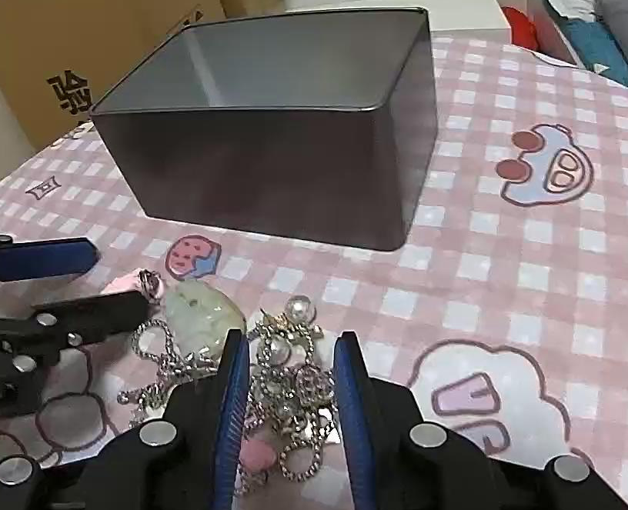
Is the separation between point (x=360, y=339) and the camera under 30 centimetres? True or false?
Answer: true
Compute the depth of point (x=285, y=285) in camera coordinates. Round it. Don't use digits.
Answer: nineteen centimetres
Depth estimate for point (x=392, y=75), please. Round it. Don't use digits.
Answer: sixteen centimetres
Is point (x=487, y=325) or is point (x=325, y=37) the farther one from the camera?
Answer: point (x=325, y=37)
